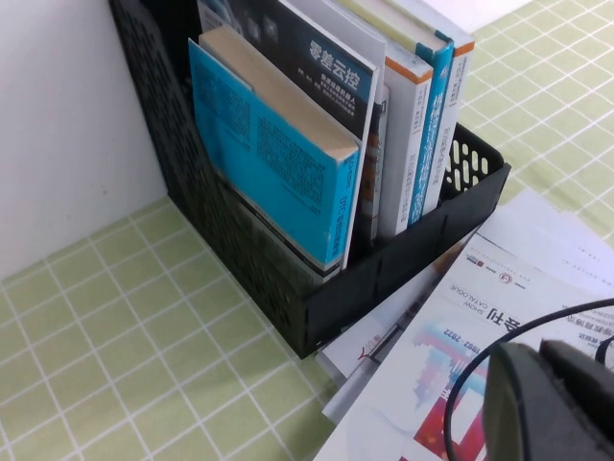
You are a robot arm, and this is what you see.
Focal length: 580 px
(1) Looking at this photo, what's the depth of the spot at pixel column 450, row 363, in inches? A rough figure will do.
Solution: 20 in
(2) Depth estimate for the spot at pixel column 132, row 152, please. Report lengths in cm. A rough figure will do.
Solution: 62 cm
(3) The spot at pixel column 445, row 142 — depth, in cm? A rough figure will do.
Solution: 46 cm
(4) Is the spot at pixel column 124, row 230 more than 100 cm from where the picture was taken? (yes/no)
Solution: no
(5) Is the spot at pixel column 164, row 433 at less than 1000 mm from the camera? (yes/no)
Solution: yes
